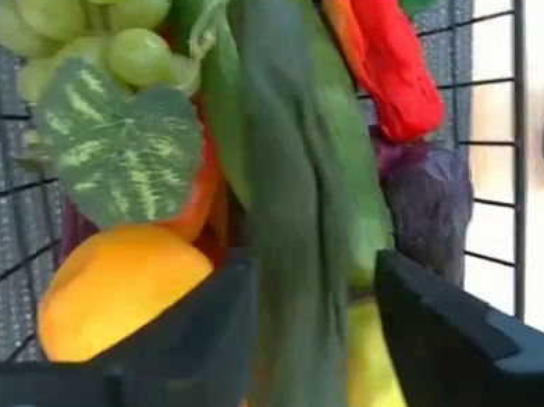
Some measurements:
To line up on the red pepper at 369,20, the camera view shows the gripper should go up.
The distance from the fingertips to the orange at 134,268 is 7.4cm.
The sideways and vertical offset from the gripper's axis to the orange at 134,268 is 6.0cm left and 2.3cm down.
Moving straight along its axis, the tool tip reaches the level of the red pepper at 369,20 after 9.9cm.
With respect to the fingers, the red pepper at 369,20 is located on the right.
